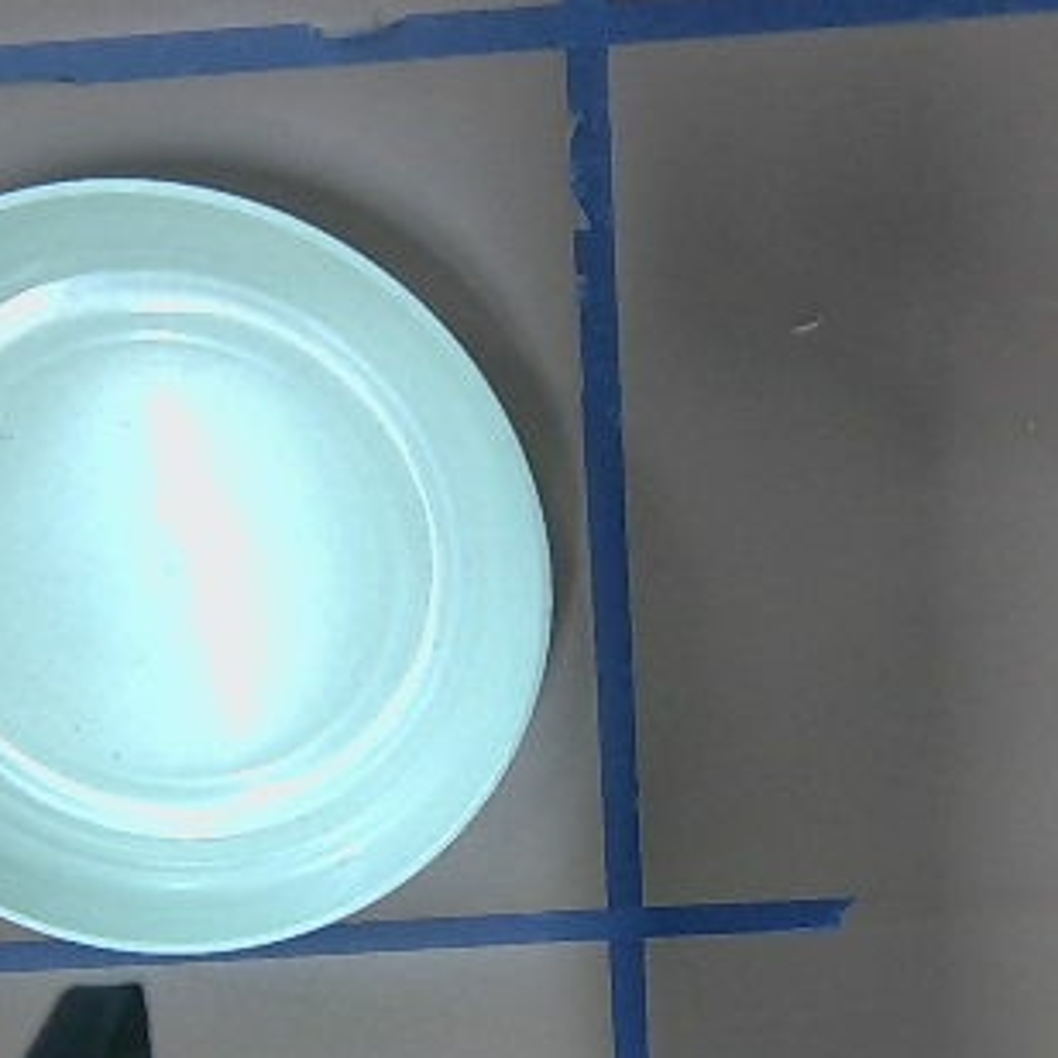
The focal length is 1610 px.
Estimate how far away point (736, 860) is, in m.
0.441
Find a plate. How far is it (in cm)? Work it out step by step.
Position in the image: (149, 547)
Endpoints: (147, 183), (147, 949)
Apparent span = 949 - 183 = 766 px
True span: about 19.5 cm
Depth = focal length * true span / apparent span = 1610 * 19.5 / 766 = 41.0 cm
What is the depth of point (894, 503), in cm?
40.6
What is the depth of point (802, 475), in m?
0.404
